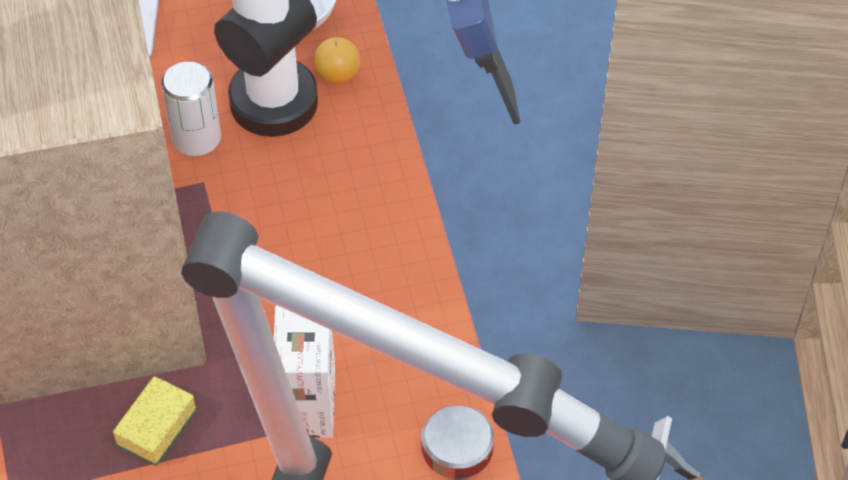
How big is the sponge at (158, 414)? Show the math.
True size ~ 9.3 cm
Edges: (131, 453), (177, 388)
Size in the image = sqrt((177 - 131)**2 + (453 - 388)**2) = 80 px
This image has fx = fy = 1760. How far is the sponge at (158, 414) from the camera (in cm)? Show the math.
Depth = focal length * true size / size in the image = 1760 * 9.3 / 80 = 204.6 cm
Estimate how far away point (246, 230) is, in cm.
158.6
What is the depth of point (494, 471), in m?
2.065
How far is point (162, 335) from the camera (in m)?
2.078
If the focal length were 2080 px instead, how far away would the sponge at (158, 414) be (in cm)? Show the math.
Depth = focal length * true size / size in the image = 2080 * 9.3 / 80 = 241.8 cm
